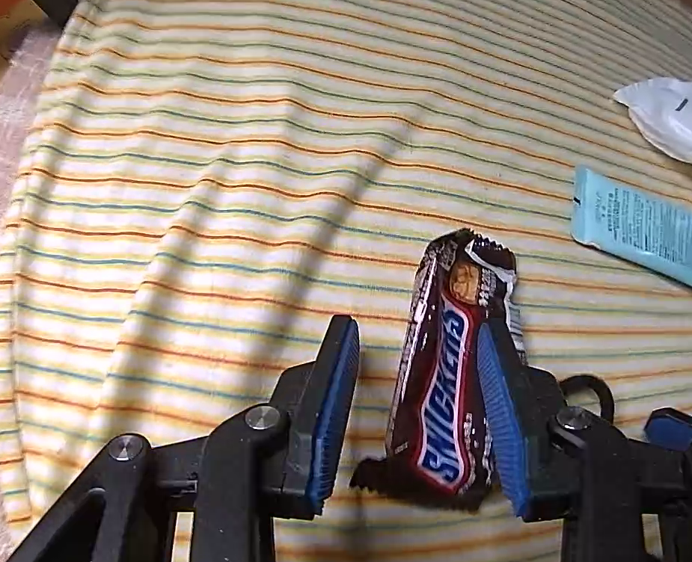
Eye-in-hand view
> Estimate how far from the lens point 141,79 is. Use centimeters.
Depth: 15.1 centimetres.
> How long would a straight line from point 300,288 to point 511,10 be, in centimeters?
It's about 18.6 centimetres.
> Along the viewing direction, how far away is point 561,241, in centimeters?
I'd say 16.5 centimetres.
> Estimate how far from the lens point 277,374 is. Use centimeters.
Approximately 13.2 centimetres.
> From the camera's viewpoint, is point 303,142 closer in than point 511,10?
yes
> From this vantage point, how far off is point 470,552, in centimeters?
Its depth is about 12.6 centimetres.
